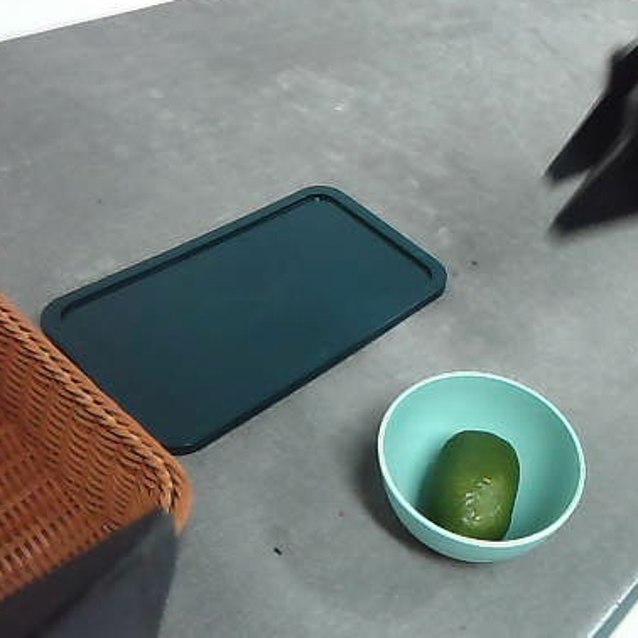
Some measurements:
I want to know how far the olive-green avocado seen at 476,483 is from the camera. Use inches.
Roughly 16.9in from the viewpoint.
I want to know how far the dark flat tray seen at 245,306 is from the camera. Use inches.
Roughly 21.9in from the viewpoint.
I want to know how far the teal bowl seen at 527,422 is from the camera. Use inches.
Roughly 18.8in from the viewpoint.
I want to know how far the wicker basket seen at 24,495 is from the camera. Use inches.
Roughly 16.8in from the viewpoint.
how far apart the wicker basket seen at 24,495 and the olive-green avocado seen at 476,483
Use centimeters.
25.1cm or so.
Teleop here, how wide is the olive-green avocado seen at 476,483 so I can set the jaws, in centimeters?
I'd estimate 5.1cm.
